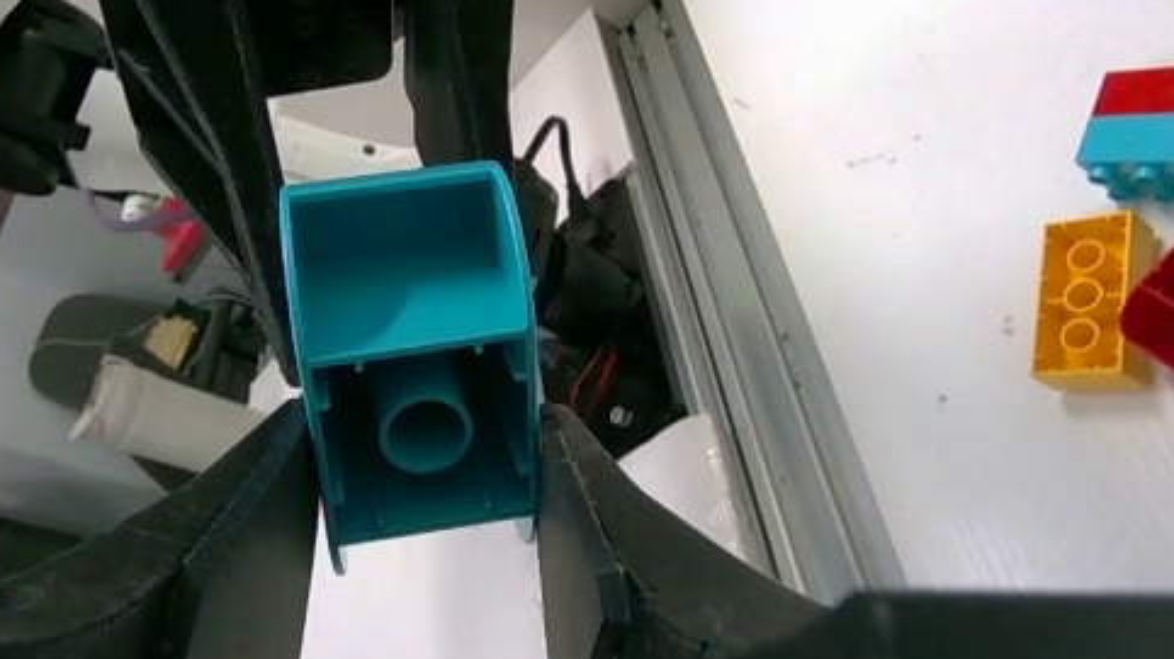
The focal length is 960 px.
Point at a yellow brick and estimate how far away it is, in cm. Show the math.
Location: (1095, 256)
Endpoints: (1091, 391), (1098, 216)
Size in pixels = sqrt((1098 - 1091)^2 + (391 - 216)^2) = 175 px
Actual size ≈ 6.7 cm
Distance = focal length * actual size / size in pixels = 960 * 6.7 / 175 = 36.8 cm
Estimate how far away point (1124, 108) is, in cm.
35.5
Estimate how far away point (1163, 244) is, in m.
0.354
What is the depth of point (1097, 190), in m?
0.383
